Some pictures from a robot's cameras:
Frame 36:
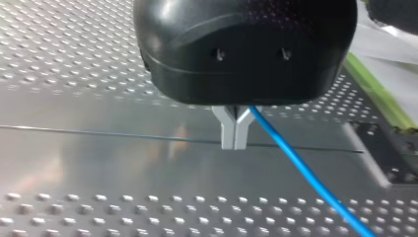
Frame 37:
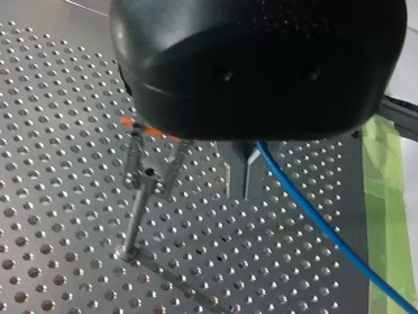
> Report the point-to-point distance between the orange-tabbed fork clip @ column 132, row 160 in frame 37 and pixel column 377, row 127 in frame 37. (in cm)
approx 38.1cm
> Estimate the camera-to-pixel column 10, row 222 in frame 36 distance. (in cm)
It's roughly 20.6cm from the lens.
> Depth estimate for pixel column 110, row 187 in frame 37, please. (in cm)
Estimated at 36.2cm.
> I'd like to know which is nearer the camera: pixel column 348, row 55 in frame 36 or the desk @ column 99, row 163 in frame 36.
the desk @ column 99, row 163 in frame 36
